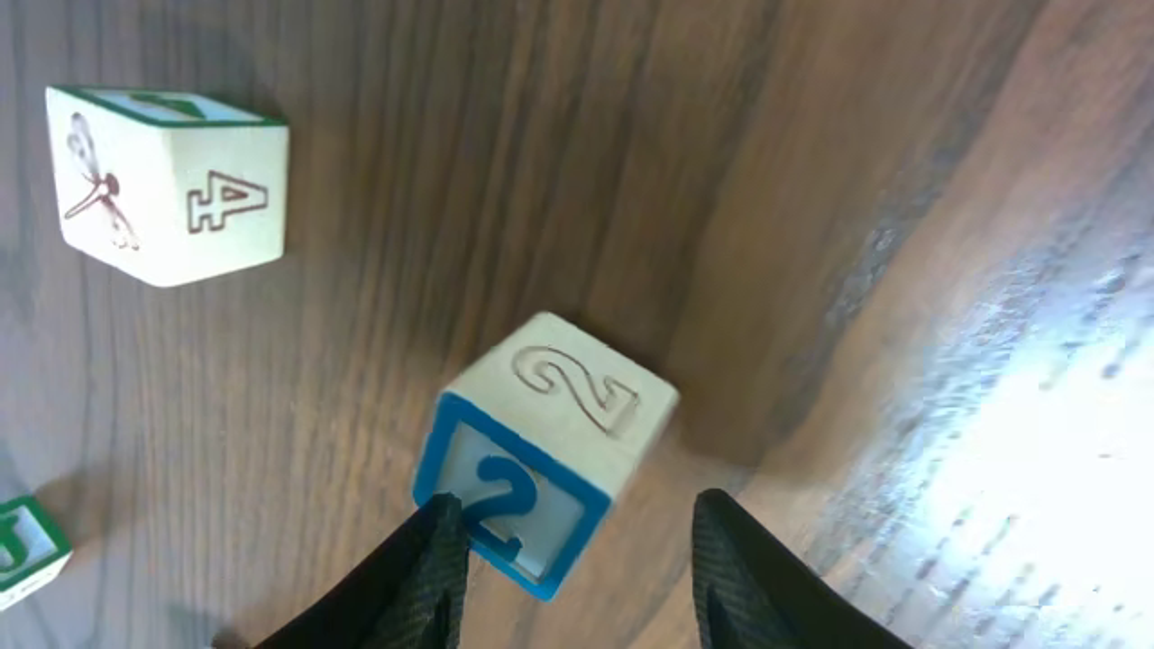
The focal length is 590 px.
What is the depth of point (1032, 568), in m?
0.093
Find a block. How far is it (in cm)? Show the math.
Pixel: (554, 411)
Edges: (470, 536), (597, 341)
Size in the image = √((597 − 470)² + (536 − 341)²) = 233 px
Actual size ≈ 3.9 cm
Depth = focal length × actual size ÷ size in the image = 590 × 3.9 ÷ 233 = 9.9 cm
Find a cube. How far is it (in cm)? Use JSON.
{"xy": [33, 543], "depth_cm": 22.2}
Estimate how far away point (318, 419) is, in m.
0.148
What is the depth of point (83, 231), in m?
0.113
